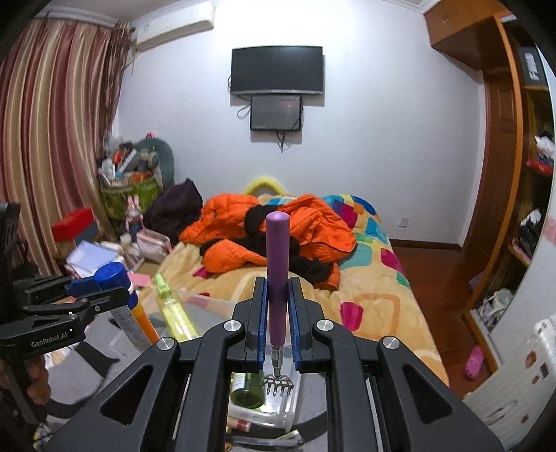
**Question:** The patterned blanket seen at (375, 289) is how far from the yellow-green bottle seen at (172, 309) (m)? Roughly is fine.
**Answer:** 0.57m

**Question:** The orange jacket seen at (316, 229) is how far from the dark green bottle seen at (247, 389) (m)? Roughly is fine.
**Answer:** 0.66m

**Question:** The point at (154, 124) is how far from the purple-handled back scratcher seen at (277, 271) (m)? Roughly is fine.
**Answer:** 2.15m

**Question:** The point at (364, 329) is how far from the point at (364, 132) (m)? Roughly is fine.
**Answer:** 1.53m

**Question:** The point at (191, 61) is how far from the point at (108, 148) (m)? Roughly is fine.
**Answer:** 1.13m

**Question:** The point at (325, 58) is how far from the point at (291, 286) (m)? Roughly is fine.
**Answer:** 1.86m

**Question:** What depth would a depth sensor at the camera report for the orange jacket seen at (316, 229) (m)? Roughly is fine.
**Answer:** 0.79m

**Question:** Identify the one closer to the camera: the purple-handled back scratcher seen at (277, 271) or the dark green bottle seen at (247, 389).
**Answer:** the purple-handled back scratcher

